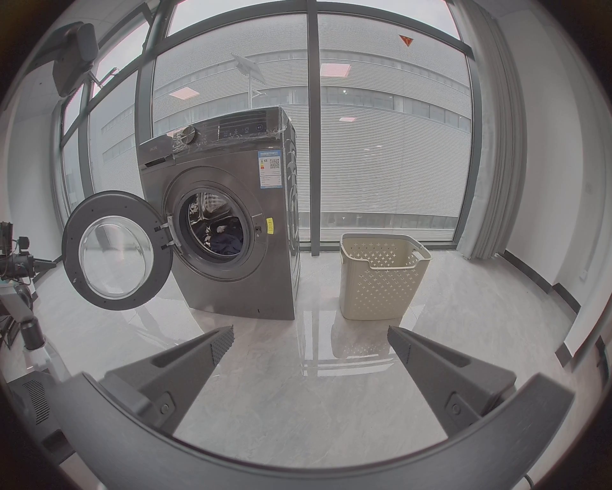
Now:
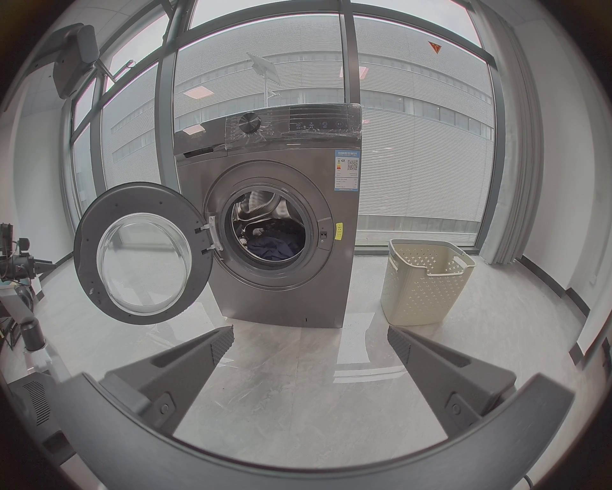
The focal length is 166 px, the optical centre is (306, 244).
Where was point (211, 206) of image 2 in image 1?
[169, 207]
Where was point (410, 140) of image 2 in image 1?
[375, 135]
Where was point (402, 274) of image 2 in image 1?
[347, 267]
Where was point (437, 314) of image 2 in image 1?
[394, 309]
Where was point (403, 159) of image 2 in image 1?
[369, 154]
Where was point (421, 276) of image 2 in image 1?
[365, 269]
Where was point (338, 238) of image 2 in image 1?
[270, 232]
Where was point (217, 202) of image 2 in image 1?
[172, 204]
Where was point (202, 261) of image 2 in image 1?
[162, 255]
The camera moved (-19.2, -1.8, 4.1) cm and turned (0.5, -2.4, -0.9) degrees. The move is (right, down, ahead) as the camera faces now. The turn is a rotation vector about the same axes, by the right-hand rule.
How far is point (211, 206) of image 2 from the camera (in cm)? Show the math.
Match in image 1: (169, 207)
Lens distortion: too large to triangulate
Depth ~ 50.4 cm
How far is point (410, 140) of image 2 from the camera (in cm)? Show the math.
Match in image 1: (375, 135)
Lens distortion: too large to triangulate
Depth ~ 92.8 cm
